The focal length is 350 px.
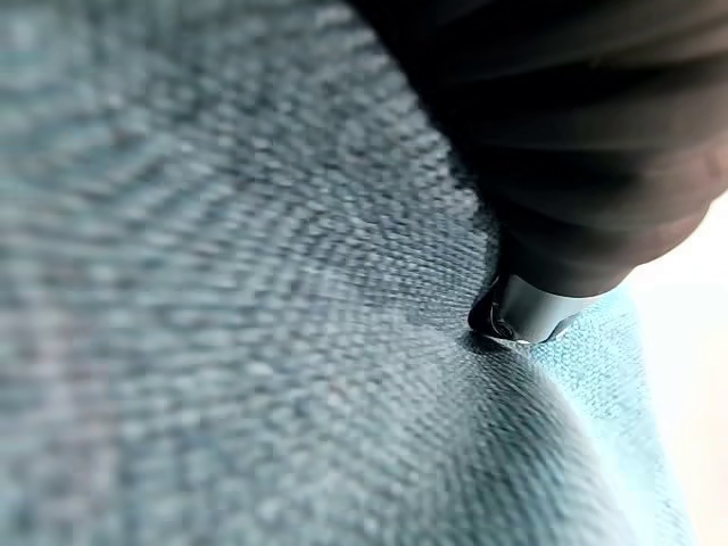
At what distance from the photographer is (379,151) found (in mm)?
60

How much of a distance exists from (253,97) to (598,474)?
0.094 m

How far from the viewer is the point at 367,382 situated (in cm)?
6.3

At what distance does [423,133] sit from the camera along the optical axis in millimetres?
61

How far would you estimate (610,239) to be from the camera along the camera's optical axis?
62mm

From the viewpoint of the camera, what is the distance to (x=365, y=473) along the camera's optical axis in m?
0.055

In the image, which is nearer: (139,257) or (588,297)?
(139,257)

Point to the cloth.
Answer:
(340, 284)

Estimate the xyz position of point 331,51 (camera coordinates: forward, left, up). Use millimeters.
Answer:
(51, 6, 35)

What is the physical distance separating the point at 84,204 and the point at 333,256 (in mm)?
35

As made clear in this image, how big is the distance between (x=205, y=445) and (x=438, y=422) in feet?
0.135

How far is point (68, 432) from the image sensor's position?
3.8cm

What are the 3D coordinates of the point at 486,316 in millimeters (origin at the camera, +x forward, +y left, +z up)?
(84, -27, -5)

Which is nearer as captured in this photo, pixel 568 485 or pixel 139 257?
pixel 139 257

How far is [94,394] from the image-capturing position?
0.131ft

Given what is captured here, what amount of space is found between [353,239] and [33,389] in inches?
1.84

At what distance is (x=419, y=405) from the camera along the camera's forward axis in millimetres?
67
